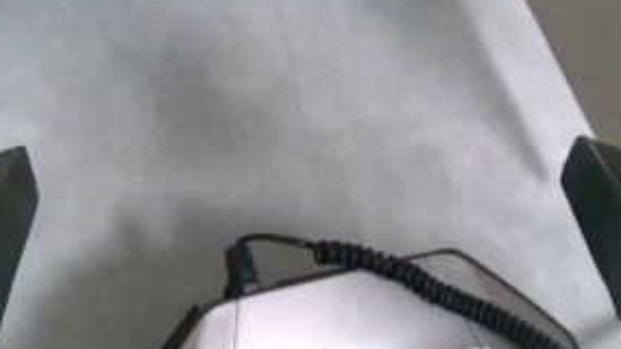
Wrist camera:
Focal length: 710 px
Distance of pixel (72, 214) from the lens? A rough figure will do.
The camera is 77 centimetres from pixel (72, 214).

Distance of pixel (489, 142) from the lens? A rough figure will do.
The camera is 96 centimetres from pixel (489, 142).

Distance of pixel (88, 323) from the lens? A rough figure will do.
The camera is 74 centimetres from pixel (88, 323).

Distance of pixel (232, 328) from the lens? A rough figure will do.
The camera is 55 centimetres from pixel (232, 328).

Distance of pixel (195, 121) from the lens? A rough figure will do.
The camera is 85 centimetres from pixel (195, 121).

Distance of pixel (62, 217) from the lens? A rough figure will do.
The camera is 76 centimetres from pixel (62, 217).

